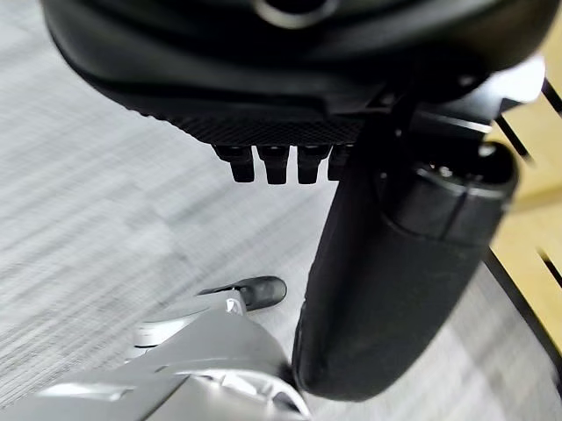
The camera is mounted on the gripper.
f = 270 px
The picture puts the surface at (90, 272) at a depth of 56 cm.
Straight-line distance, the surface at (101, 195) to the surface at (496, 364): 108 cm.
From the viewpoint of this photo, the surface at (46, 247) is 56 cm away.
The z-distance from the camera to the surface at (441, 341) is 70 cm.
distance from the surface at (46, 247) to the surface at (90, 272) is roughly 10 cm
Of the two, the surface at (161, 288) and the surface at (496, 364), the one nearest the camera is the surface at (161, 288).
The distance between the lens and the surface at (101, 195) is 60 cm.
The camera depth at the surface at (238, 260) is 63 cm.
